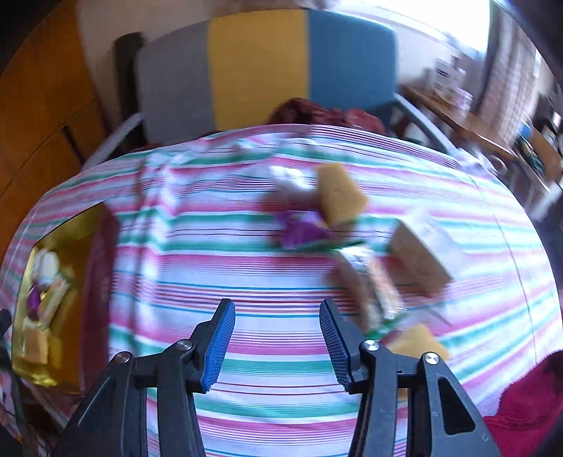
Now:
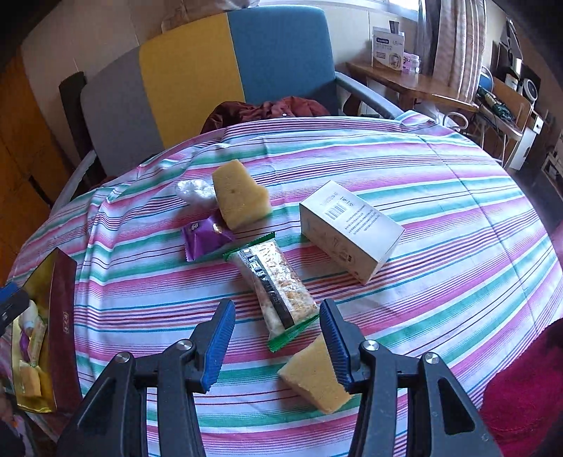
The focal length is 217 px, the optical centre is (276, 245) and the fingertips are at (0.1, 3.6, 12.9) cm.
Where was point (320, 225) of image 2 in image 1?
[411, 240]
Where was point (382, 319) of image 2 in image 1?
[440, 327]
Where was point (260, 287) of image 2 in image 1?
[362, 285]
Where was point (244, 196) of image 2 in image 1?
[346, 198]
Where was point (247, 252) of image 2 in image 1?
[350, 251]
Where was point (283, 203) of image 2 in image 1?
[367, 212]
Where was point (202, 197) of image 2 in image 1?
[299, 188]
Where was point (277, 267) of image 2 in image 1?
[373, 270]
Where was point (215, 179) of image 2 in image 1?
[319, 174]
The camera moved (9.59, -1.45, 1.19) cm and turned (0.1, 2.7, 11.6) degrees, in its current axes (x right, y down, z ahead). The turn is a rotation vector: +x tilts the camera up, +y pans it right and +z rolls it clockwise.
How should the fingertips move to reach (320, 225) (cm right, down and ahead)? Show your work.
In image 1: (411, 240)
Lens distortion: too large to triangulate
Estimated depth ≈ 20.2 cm
Right of the camera = (x − centre x) × depth / focal length = (320 − 276) × 20.2 / 217 = 4.1 cm
Down from the camera = (y − centre y) × depth / focal length = (225 − 245) × 20.2 / 217 = -1.9 cm
From the fingertips = (right, down, depth) − fingertips = (4.1, -1.9, 20.2) − (0.1, 3.6, 12.9) = (4.0, -5.5, 7.3) cm
Between the fingers? no
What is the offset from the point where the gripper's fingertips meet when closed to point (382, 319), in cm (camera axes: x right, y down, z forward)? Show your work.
In image 1: (440, 327)
Lens distortion: too large to triangulate
Estimated depth ≈ 18.1 cm
Right of the camera ≈ 10.1 cm
Down from the camera ≈ 7.1 cm
From the fingertips = (right, down, depth) − fingertips = (10.1, 7.1, 18.1) − (0.1, 3.6, 12.9) = (10.0, 3.5, 5.2) cm
Between the fingers? no
